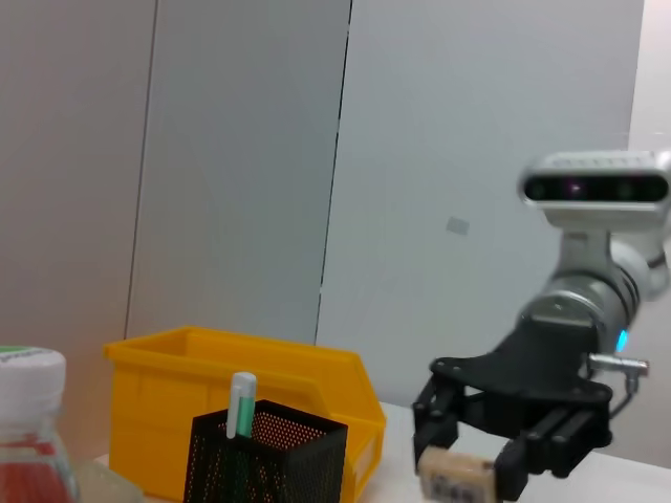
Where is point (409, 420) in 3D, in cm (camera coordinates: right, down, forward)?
(10.6, 22.0, 84.6)

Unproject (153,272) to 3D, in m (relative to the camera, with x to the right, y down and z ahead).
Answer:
(-0.177, 0.019, 0.647)

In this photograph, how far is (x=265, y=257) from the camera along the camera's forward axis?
2.743 feet

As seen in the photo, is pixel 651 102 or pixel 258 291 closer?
pixel 258 291

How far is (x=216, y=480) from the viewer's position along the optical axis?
14.97 inches

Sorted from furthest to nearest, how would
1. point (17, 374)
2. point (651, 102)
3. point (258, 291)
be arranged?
point (651, 102) > point (258, 291) > point (17, 374)

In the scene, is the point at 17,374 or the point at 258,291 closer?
the point at 17,374

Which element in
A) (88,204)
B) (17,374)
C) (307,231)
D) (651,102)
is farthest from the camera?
(651,102)

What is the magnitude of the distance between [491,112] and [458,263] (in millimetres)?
215

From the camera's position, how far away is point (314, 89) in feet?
2.96

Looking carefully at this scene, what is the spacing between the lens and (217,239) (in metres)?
0.74

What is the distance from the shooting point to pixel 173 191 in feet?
2.17

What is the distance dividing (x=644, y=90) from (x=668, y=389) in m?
0.87

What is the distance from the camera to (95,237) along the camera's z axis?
0.57 meters

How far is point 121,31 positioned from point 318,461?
0.41m

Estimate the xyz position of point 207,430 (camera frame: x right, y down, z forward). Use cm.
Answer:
(-7.3, 10.6, 38.5)

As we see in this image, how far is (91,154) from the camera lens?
56.0 cm

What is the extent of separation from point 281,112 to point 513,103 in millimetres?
318

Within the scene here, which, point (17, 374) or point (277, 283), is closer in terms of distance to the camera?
point (17, 374)

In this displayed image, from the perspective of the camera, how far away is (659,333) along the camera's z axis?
1.81 meters

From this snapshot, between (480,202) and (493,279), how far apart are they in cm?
10.8

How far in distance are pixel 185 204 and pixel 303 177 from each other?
10.10 inches

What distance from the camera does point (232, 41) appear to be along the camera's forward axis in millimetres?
723
